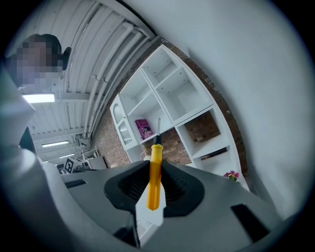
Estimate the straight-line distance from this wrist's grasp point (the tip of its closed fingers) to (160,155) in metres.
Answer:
0.015

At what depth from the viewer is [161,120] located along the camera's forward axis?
83.9 cm

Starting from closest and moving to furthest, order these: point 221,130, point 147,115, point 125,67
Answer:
point 221,130 < point 147,115 < point 125,67

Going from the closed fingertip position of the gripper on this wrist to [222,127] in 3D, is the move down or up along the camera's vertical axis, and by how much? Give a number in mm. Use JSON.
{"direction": "up", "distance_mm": 47}

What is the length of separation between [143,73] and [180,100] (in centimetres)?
43.8

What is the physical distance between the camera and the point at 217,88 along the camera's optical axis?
1.837 feet

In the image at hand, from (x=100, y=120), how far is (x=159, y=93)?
2336mm

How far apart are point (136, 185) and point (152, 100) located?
72.8 centimetres

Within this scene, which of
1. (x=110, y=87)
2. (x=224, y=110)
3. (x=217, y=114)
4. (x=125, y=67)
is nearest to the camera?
(x=217, y=114)

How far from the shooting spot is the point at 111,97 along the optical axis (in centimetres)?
154.0

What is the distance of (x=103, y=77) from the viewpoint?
106.1 cm

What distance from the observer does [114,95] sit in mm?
1462

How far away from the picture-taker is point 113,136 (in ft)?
5.429

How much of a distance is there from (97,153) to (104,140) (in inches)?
51.33

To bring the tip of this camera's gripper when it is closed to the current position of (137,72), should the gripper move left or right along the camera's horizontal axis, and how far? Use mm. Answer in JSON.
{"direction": "left", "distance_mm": 202}

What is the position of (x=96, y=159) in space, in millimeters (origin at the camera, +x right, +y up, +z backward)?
(-2166, -1196, -2073)

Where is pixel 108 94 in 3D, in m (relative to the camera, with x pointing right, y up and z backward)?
(-1.145, 0.740, -1.476)

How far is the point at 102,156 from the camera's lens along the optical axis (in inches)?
90.23

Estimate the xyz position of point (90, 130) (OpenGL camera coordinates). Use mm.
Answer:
(-2520, -147, -2220)

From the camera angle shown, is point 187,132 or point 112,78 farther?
point 112,78

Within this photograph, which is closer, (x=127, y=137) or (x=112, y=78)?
(x=127, y=137)

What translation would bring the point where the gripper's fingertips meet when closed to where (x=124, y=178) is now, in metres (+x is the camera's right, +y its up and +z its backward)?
(-0.022, 0.006, 0.051)

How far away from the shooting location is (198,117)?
69.9cm

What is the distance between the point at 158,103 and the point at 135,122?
33.8 cm

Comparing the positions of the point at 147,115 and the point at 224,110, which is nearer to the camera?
the point at 224,110

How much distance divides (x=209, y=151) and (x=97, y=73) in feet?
7.183

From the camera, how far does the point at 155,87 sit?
0.553 m
